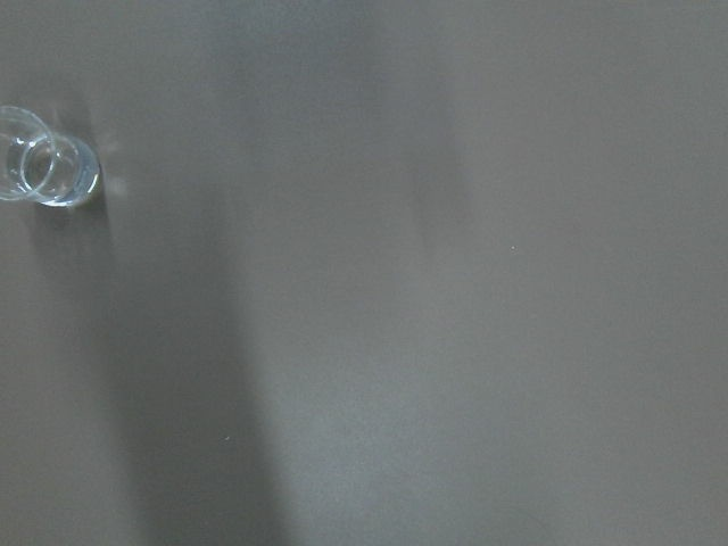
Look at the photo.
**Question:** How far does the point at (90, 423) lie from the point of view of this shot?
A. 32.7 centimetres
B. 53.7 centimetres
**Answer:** A. 32.7 centimetres

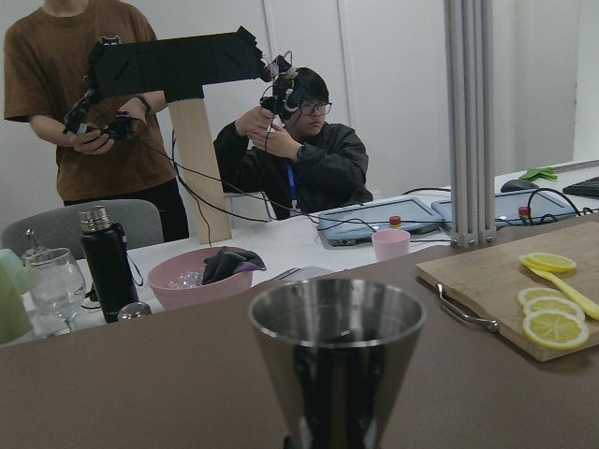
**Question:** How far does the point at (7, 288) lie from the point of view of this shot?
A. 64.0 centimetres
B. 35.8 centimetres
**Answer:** A. 64.0 centimetres

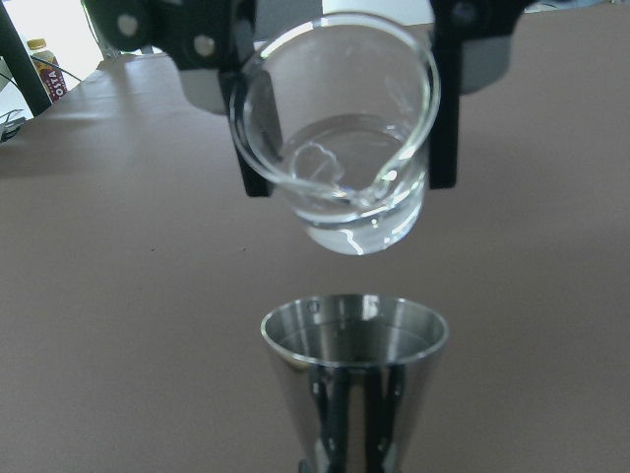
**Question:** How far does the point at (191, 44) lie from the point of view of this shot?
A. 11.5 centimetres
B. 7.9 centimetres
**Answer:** A. 11.5 centimetres

